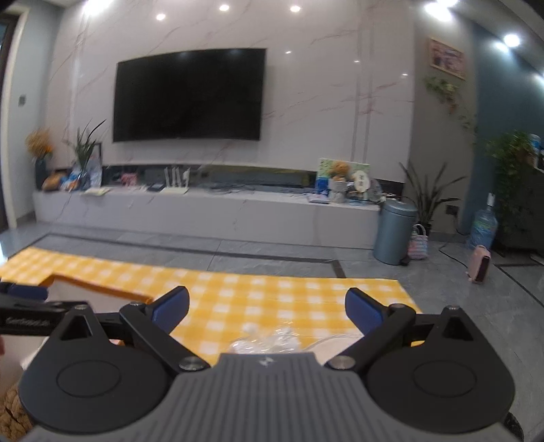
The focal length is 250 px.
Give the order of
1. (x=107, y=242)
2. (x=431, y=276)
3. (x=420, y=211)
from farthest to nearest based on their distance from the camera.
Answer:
1. (x=420, y=211)
2. (x=107, y=242)
3. (x=431, y=276)

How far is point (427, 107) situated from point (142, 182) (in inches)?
92.52

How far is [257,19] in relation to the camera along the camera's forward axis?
1.38 meters

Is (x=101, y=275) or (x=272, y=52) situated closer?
(x=101, y=275)

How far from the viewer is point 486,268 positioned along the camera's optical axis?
1.20 metres

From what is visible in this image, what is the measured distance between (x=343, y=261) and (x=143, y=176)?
1593 millimetres

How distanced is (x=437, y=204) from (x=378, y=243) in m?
0.60

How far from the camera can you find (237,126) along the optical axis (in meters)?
1.59

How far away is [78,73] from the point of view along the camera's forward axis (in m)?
1.46

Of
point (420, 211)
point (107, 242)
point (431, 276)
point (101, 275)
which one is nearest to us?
point (101, 275)

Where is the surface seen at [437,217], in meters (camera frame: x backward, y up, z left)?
(-1.875, 0.109, -1.459)

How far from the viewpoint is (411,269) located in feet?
4.78

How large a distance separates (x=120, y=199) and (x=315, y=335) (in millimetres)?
1742

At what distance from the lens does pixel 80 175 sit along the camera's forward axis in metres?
1.65

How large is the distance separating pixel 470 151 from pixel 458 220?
2.111ft

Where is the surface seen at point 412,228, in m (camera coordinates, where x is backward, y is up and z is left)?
(-1.443, 0.009, -0.908)

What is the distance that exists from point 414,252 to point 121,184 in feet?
7.51

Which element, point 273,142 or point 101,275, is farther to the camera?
point 273,142

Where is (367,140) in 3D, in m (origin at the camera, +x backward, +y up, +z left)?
(-1.686, 0.650, -0.712)

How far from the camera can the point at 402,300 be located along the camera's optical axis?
1.635 feet

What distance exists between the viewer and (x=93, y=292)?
11.59 inches

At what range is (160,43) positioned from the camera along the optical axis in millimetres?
1431

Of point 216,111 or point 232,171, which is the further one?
point 232,171
